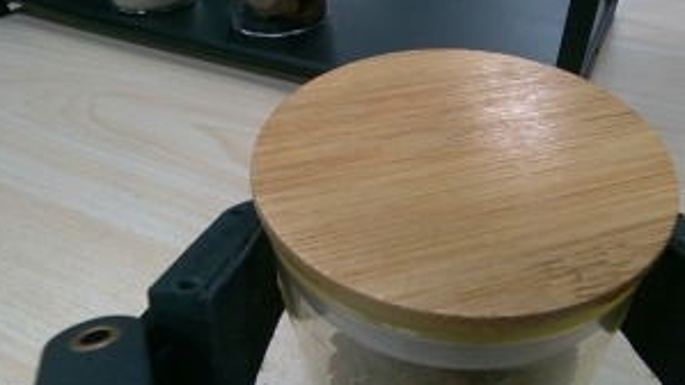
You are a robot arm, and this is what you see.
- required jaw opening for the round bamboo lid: 2 inches
